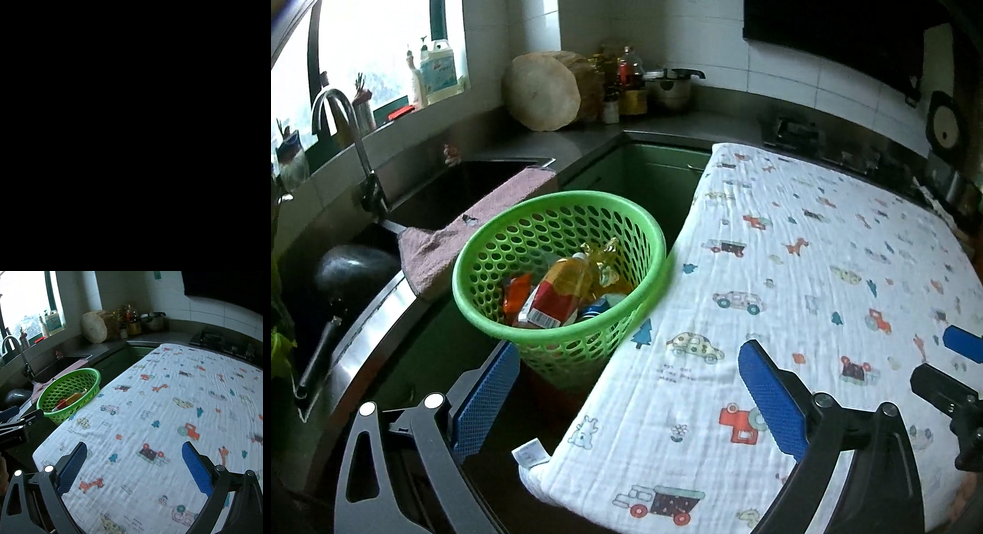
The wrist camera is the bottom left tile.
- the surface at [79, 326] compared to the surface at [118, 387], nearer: the surface at [118, 387]
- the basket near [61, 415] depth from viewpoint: 318 mm
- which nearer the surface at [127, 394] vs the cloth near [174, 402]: the cloth near [174, 402]
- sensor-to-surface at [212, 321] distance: 768 mm
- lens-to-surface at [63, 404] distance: 401 mm
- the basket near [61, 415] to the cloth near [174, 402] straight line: 309 mm
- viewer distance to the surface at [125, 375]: 417 mm
